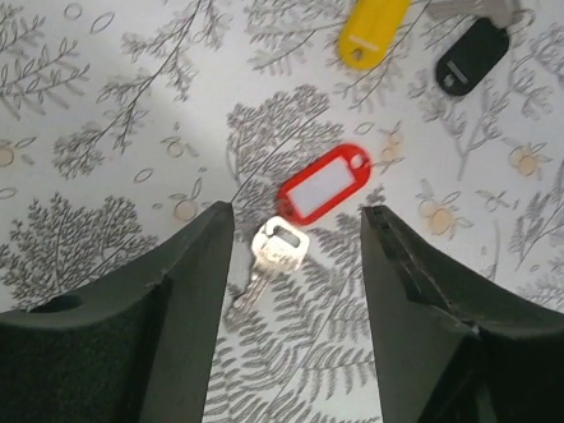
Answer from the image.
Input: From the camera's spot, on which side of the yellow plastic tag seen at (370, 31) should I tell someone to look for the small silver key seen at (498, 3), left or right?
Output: right
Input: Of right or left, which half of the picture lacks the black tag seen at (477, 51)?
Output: left
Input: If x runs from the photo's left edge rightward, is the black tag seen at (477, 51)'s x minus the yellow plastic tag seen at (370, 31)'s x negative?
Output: no
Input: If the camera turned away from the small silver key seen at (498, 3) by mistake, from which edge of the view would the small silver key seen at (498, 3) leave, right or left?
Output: right
